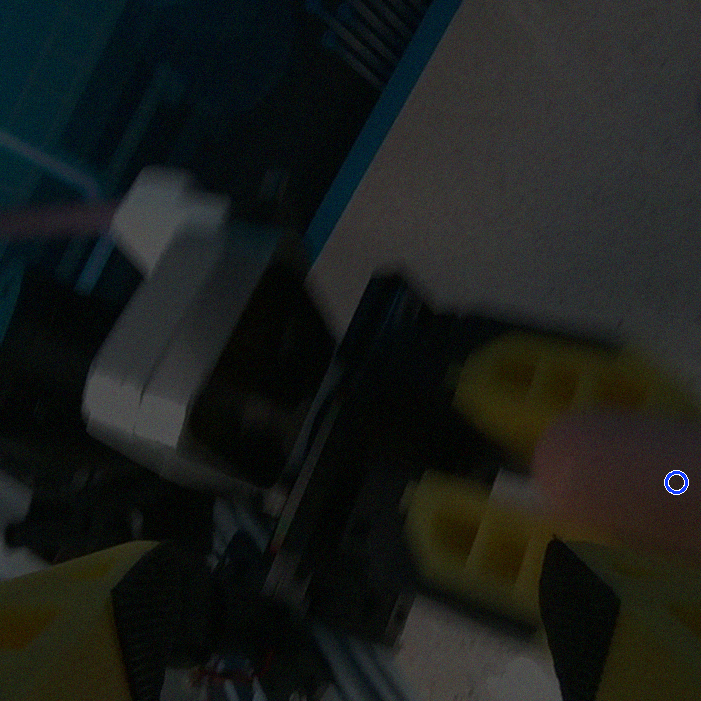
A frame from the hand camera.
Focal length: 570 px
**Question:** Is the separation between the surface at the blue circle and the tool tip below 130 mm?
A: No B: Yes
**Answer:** B

